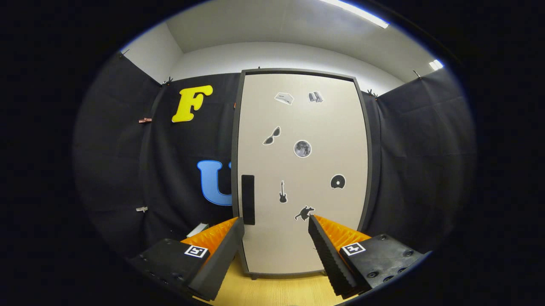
What's the depth of the spot at 361,117 in this frame (inches)? Leave out the unit.
Answer:
12.8
Give the depth of the black vertical handle at 248,200 relative to the camera. Use inches. Leave out the unit.
Answer:
13.0
Based on this photo, what's the distance between the spot at 361,117 and the black vertical handle at 248,200 (inches)? Leave out the unit.
Answer:
15.8
